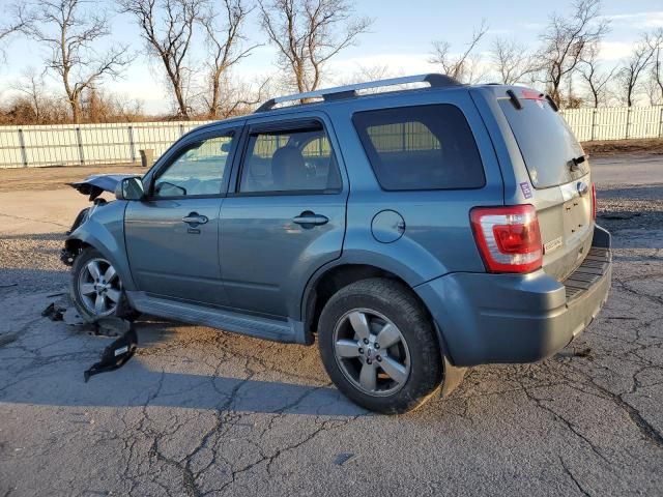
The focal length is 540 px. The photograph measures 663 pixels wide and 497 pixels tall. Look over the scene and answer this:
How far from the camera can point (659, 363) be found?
12.4 feet

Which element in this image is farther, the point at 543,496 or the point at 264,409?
the point at 264,409

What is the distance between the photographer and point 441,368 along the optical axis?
308cm

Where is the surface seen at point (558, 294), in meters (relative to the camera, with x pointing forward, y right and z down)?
(2.82, 1.18, 0.24)

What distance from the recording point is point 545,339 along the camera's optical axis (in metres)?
2.82

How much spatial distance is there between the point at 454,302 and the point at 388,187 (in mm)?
752

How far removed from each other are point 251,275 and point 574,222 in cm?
212

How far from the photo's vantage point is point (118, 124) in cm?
3016

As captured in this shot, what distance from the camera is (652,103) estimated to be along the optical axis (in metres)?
56.1

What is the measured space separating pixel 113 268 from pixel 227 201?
161 cm

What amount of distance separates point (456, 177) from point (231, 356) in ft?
7.72

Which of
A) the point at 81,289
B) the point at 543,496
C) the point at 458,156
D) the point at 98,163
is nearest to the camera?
the point at 543,496

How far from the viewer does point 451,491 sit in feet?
8.43

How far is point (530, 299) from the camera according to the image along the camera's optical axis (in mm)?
2754

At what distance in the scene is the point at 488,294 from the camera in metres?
2.82

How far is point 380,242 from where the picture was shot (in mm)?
3102

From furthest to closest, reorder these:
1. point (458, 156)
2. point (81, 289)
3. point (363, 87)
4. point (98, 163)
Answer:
point (98, 163) → point (81, 289) → point (363, 87) → point (458, 156)

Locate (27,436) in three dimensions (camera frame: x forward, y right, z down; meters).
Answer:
(3.22, -1.80, 1.11)

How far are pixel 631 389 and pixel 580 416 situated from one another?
539mm

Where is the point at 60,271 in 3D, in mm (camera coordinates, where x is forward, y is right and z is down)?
(7191, -3577, 308)

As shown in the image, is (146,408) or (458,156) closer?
(458,156)

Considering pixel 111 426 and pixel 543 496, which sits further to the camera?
pixel 111 426

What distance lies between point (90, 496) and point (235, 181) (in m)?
2.14
